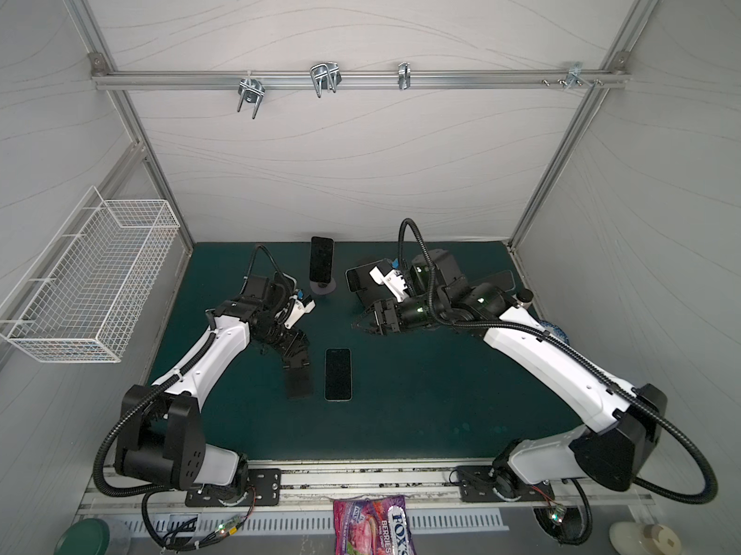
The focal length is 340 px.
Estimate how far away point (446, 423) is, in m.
0.847
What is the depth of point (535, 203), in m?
1.122
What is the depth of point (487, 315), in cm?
50.9
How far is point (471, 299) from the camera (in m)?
0.543
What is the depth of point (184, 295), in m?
1.134
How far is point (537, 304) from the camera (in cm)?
114.0
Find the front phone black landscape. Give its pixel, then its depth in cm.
(340, 379), 90.0 cm
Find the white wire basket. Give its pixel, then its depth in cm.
(87, 296), 69.9 cm
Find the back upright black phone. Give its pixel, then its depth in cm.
(321, 256), 105.5 cm
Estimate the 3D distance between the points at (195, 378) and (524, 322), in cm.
47.6
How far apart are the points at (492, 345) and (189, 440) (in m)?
0.441
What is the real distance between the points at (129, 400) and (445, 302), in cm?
47.2
